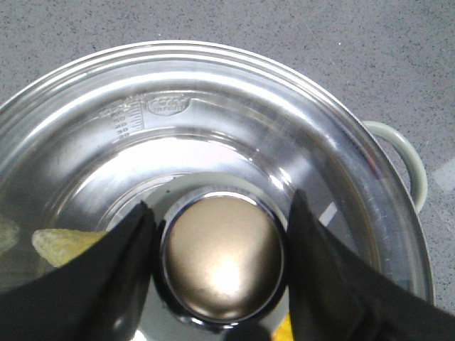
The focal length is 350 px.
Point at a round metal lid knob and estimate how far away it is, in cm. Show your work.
Location: (222, 258)
Endpoints: (222, 197), (222, 322)
Apparent span = 322 - 197 = 125 px
Physical span: about 3.6 cm
Distance = focal length * physical span / apparent span = 350 * 3.6 / 125 = 10.1 cm
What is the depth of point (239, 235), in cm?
10.7
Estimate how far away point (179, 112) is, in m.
0.23
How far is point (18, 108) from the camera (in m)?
0.17
